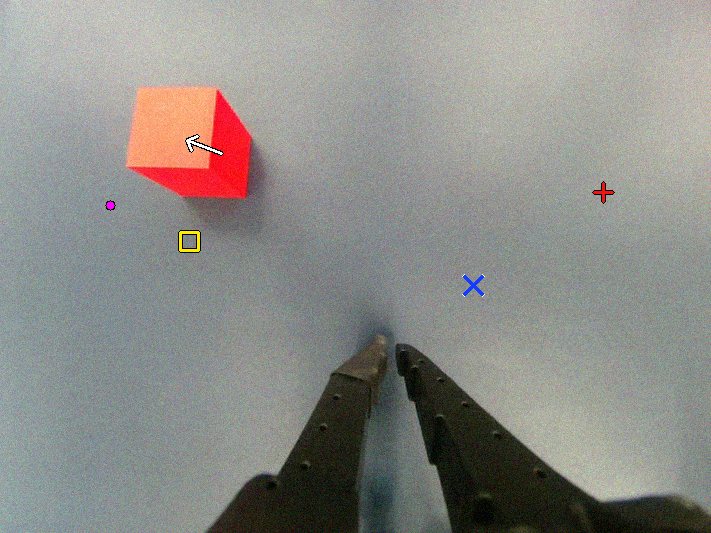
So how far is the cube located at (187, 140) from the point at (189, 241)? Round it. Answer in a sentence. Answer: Taking depth into account, the cube located at (187, 140) and the point at (189, 241) are 0.05 m apart.
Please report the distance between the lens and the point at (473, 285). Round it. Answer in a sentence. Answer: The point at (473, 285) lies at roughly 0.13 m from the camera.
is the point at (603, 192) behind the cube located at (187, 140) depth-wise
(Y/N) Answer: Y.
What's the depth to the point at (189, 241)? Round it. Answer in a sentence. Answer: From the lens, the point at (189, 241) is about 0.14 m away.
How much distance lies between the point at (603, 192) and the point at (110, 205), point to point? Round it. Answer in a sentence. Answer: Measured in 3D, the distance from the point at (603, 192) to the point at (110, 205) is 0.25 m.
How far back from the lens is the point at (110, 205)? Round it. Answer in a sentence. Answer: The scene depth at the point at (110, 205) is 0.14 m.
